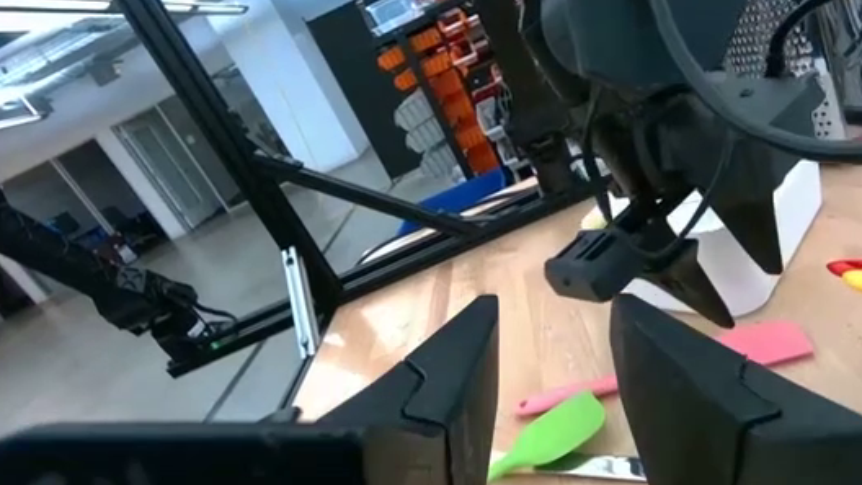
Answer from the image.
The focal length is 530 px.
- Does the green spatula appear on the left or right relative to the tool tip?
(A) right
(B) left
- A
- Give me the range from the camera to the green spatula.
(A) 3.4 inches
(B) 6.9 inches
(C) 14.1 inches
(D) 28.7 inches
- C
